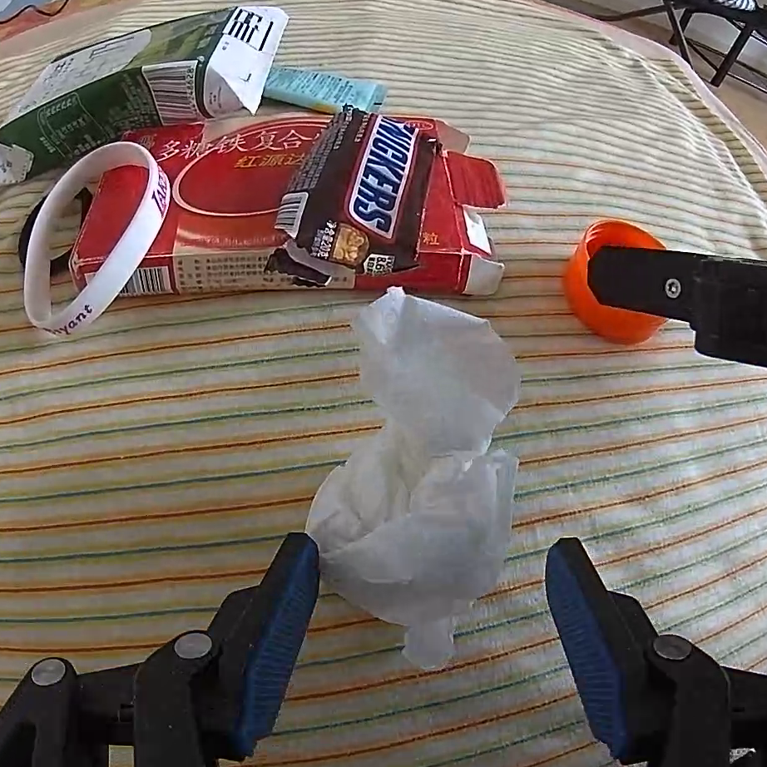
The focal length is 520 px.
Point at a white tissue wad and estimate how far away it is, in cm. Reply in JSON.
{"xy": [406, 524], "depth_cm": 11.1}
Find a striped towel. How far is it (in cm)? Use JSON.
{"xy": [22, 494], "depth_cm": 11.9}
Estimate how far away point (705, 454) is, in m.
0.179
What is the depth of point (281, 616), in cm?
8.8
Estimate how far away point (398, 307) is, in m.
0.115
